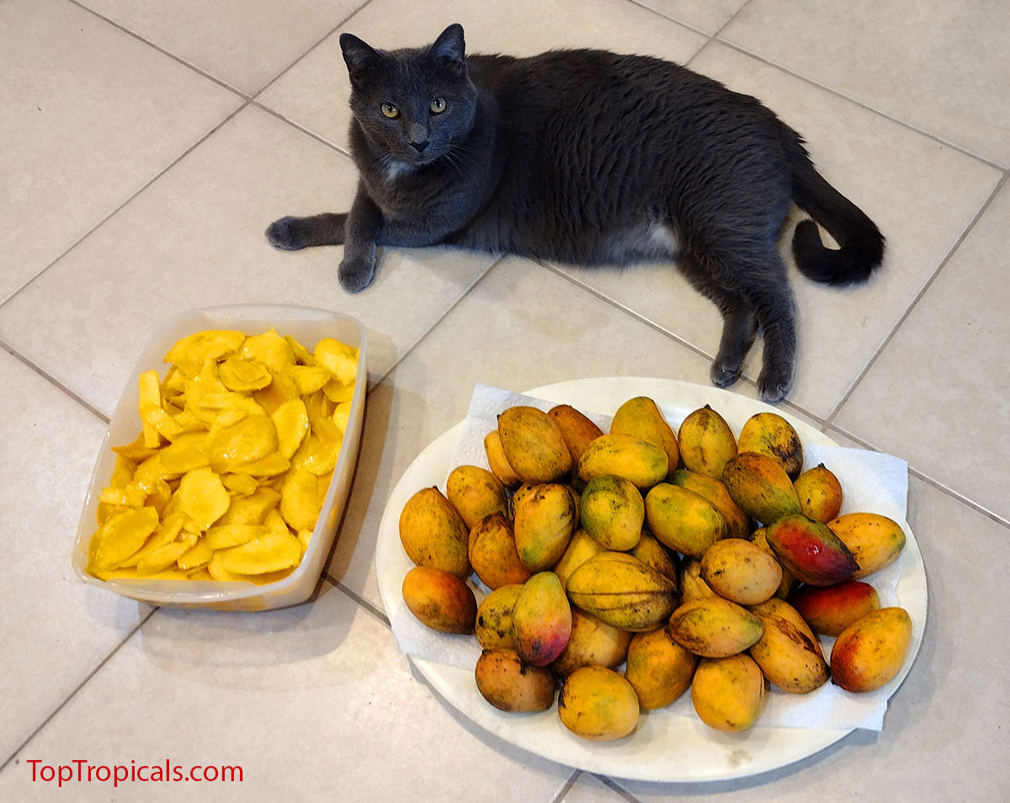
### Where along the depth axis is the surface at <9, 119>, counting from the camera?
About 166.2 centimetres.

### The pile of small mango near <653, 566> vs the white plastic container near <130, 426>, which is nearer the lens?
The pile of small mango sits closer.

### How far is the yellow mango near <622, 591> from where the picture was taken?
About 103.3 centimetres from the camera.

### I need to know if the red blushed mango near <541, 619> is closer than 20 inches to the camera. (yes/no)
No

